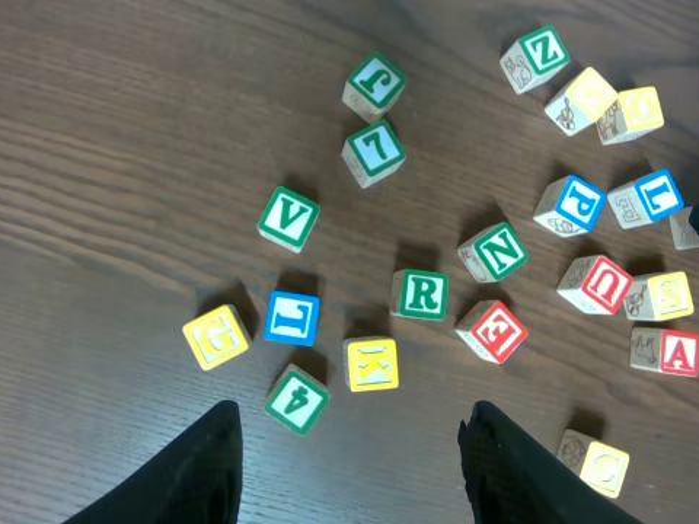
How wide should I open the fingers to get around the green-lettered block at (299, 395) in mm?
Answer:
32 millimeters
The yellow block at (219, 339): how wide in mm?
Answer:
31 millimeters
